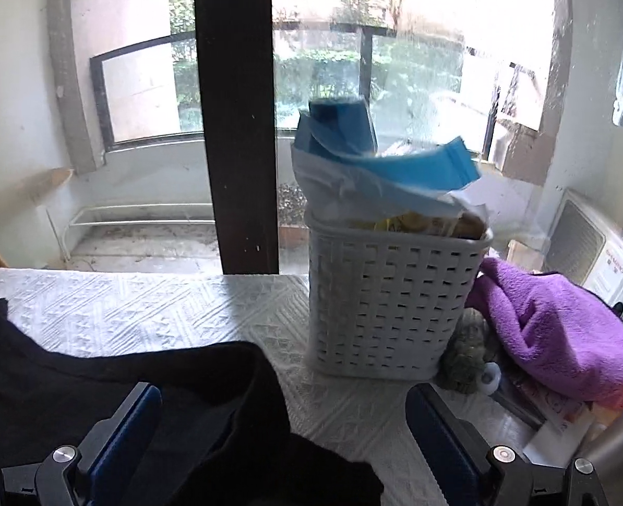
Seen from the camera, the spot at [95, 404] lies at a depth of 162 millimeters.
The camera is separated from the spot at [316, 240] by 158 millimeters.
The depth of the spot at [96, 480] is 51 millimeters.
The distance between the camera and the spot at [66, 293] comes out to 268 millimeters.
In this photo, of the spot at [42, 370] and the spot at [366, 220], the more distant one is the spot at [42, 370].
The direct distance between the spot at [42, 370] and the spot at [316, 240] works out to 235 millimeters.
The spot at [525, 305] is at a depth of 180 millimeters.
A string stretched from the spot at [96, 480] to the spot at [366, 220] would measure 139 millimeters.
